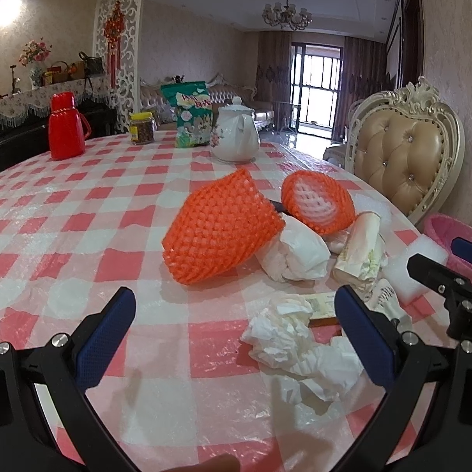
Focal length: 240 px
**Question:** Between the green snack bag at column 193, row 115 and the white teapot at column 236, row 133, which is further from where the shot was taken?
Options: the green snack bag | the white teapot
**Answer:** the green snack bag

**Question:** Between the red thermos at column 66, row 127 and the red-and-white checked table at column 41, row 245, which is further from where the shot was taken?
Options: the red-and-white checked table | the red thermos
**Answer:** the red thermos

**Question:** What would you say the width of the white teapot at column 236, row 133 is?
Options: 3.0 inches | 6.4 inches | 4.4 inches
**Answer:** 4.4 inches

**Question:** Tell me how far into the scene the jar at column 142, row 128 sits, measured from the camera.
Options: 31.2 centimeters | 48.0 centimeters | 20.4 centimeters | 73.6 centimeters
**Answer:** 73.6 centimeters

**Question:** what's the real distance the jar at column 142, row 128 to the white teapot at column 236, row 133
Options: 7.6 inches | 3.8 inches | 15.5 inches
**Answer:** 15.5 inches

